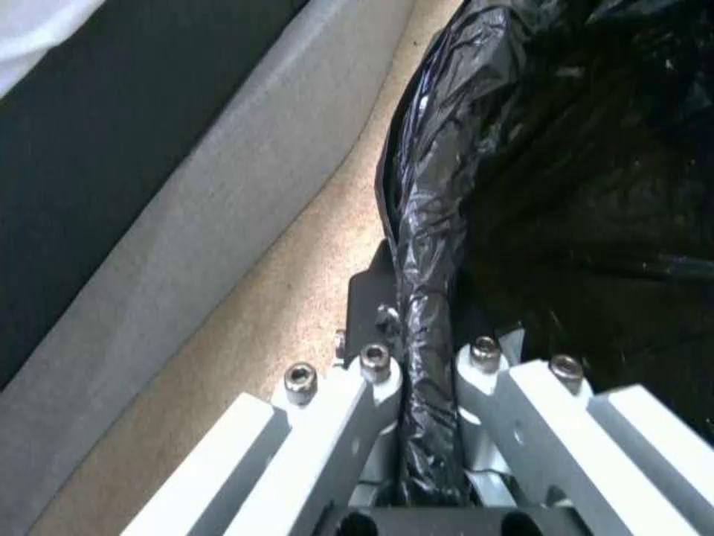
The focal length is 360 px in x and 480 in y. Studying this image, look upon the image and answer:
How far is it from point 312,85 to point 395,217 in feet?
1.426

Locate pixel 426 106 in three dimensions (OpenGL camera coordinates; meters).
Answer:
(0.023, 0.040, -0.119)

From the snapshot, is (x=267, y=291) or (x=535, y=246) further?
(x=267, y=291)

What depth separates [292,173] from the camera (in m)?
0.539

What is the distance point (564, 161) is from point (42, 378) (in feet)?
1.653

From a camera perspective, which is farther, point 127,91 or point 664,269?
point 127,91

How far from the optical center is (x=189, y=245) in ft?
1.481

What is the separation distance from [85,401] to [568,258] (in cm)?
52.0

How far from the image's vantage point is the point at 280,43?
47.3 centimetres

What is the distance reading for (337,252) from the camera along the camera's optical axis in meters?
0.521

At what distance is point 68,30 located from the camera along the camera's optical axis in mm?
265

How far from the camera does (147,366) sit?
0.481m

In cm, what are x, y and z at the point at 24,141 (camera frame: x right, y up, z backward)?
(-24.4, 7.1, -26.4)

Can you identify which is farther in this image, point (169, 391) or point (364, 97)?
point (364, 97)

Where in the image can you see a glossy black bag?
[439, 222]

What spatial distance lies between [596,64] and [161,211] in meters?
0.410

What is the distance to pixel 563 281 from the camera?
0.625 feet

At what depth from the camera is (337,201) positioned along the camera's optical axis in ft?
1.896
